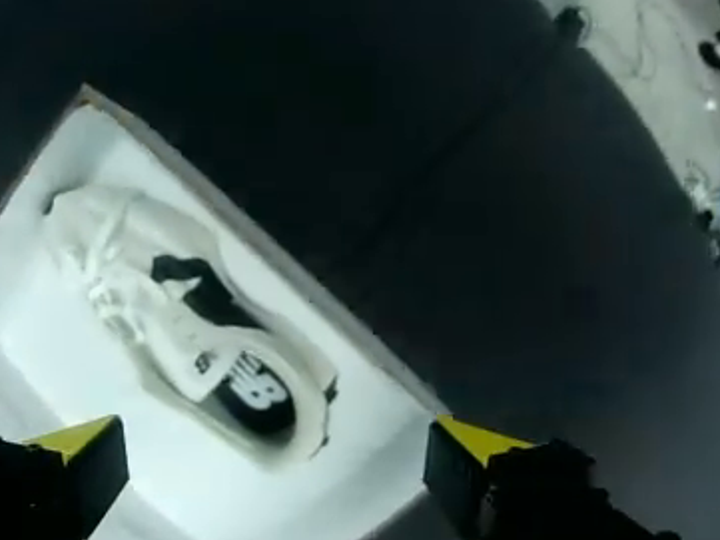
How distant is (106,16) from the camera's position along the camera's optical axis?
31.2 cm

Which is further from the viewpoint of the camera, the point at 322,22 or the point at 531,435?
the point at 531,435

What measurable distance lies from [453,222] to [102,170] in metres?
0.316

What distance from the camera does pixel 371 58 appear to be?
347 mm

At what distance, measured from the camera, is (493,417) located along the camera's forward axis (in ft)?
1.262

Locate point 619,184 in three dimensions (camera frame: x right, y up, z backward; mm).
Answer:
(283, 88, -384)

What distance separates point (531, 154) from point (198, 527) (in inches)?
19.48

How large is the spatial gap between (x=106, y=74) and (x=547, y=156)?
0.432 metres

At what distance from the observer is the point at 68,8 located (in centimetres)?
30.4

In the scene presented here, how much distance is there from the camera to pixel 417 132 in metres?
0.356

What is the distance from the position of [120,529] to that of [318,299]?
28.6 cm

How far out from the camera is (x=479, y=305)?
37.4 centimetres

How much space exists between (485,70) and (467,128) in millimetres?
65

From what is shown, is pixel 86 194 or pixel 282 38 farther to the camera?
pixel 282 38

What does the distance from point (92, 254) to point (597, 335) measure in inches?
18.48

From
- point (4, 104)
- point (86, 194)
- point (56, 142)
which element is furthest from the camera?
point (4, 104)

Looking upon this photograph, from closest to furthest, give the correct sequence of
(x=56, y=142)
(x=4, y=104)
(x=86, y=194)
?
(x=56, y=142) < (x=86, y=194) < (x=4, y=104)

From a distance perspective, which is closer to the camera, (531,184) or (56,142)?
(56,142)

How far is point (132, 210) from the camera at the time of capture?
0.289 m

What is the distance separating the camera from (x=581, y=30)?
45.34 inches

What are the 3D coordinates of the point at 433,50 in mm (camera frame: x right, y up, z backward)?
(77, 201, -352)

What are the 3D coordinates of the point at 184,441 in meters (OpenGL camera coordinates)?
(-0.158, -0.163, -0.345)

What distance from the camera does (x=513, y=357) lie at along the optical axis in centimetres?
38.2
